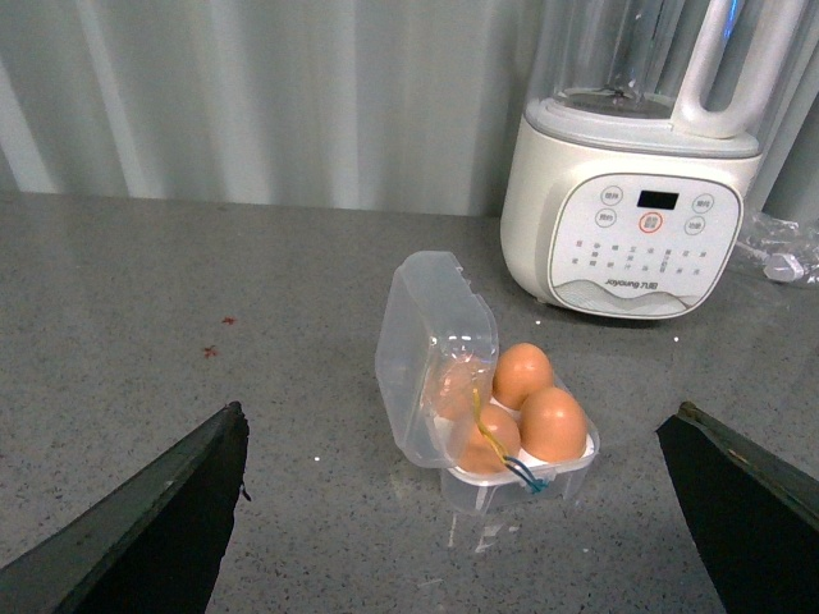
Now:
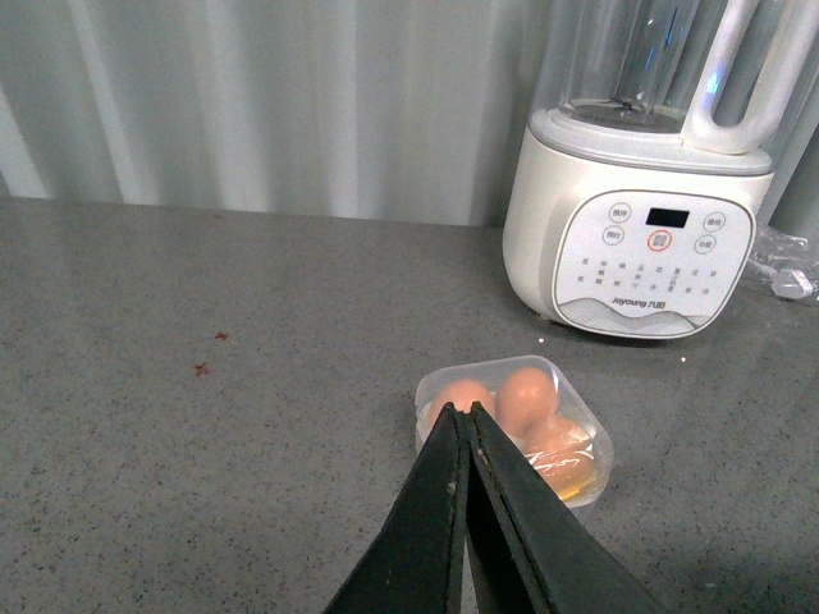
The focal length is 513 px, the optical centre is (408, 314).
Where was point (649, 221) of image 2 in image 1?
[640, 204]
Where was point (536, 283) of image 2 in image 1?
[532, 266]
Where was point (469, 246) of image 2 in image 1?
[467, 234]
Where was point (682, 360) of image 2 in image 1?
[675, 339]
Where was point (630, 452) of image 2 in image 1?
[623, 424]
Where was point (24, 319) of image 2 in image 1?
[38, 306]
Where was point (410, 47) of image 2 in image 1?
[408, 41]
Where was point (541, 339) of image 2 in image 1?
[538, 321]
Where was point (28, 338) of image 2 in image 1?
[43, 324]
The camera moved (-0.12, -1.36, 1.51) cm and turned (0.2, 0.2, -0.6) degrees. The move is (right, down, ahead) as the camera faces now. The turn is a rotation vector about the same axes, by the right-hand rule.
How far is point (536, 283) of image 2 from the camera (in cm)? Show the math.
Same point in image 1: (532, 266)
Lens distortion: small
Corrected for the turn = (532, 266) rotated by (-0.2, -0.2, 0.6) degrees = (531, 269)
Parallax in y = 269 - 283 = -14 px
Pixels from centre = 269 - 314 = -45 px
Depth = (focal length * move down - pixels from centre * move ahead) / parallax = (513 * (-1.36) - (-45) * 1.51) / (-14) = (-697.68 - (-67.95)) / (-14) = -629.73 / (-14) = 45.0 cm
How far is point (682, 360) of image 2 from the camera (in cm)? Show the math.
Same point in image 1: (675, 339)
Lens distortion: small
Corrected for the turn = (675, 339) rotated by (-0.2, -0.2, 0.6) degrees = (672, 344)
Parallax in y = 344 - 360 = -16 px
Pixels from centre = 344 - 314 = 30 px
Depth = (focal length * move down - pixels from centre * move ahead) / parallax = (513 * (-1.36) - 30 * 1.51) / (-16) = (-697.68 - 45.3) / (-16) = -742.98 / (-16) = 46.4 cm
